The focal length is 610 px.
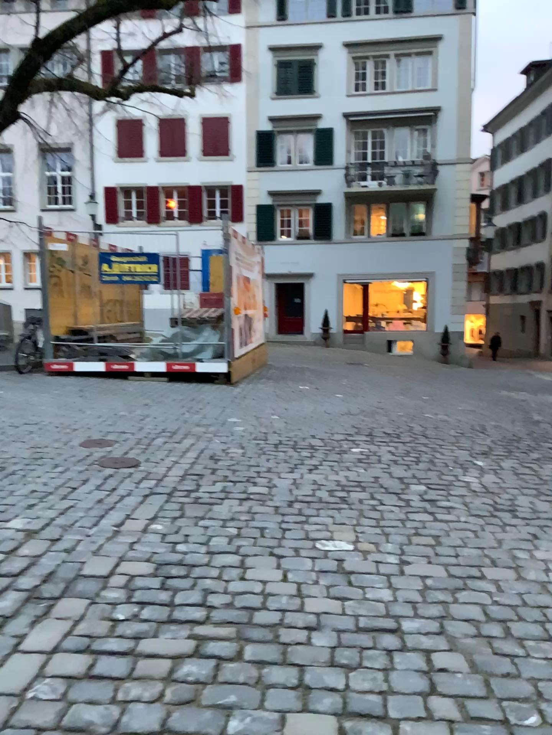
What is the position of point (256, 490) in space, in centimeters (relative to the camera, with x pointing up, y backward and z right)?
(-89, -413, -13)

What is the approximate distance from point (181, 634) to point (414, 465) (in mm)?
2859

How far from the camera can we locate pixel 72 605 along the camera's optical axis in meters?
2.56

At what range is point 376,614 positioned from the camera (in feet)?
8.28

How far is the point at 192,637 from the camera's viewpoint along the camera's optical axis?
234 centimetres

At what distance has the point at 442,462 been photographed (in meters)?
4.87

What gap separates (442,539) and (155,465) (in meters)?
2.25

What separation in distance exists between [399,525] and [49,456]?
2778 millimetres

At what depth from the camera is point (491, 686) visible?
81.8 inches

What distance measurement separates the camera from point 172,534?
11.0 feet

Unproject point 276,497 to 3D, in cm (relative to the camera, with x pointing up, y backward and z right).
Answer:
(-91, -402, 1)

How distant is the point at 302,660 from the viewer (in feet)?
7.18

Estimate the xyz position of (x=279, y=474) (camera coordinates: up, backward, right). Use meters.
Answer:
(-0.85, -4.54, 0.03)

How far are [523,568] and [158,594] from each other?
175 cm

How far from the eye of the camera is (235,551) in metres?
3.13

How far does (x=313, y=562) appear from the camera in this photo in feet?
9.90

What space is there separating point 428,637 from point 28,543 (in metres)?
2.05
